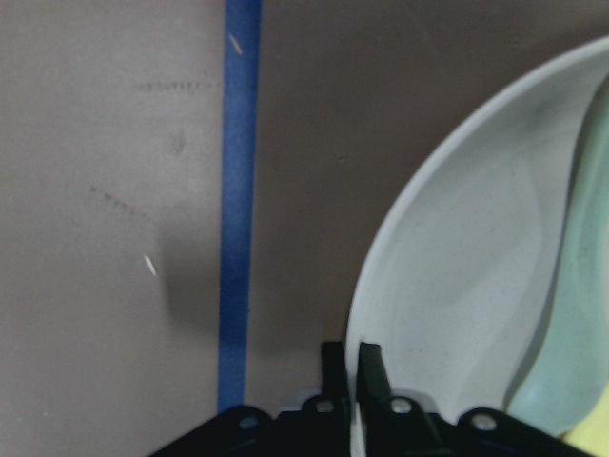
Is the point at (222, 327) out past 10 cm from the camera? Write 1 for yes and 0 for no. 1
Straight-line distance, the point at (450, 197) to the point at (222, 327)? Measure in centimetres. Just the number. 9.3
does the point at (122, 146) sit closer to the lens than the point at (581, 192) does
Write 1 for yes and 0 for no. 1
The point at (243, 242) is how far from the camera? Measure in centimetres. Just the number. 15.1
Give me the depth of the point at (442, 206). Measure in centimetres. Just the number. 15.2
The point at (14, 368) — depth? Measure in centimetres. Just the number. 15.6
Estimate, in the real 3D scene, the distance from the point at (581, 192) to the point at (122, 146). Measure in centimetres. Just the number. 15.2
